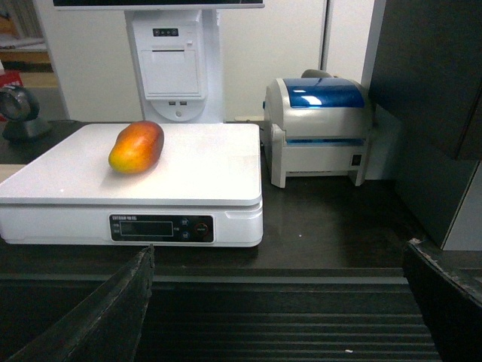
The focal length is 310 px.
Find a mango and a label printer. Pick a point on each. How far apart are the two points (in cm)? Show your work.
Mango: at (136, 147), depth ≈ 40.4 cm
Label printer: at (320, 128), depth ≈ 50.8 cm
Offset across the image ≈ 27.3 cm
Depth offset = 50.8 − 40.4 = 10.4 cm
Total distance = √(offset across the image² + depth offset²) = √(27.3² + 10.4²) = 29.2 cm
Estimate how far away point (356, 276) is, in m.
0.395
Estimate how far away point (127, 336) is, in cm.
8.4
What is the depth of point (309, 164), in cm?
54.2
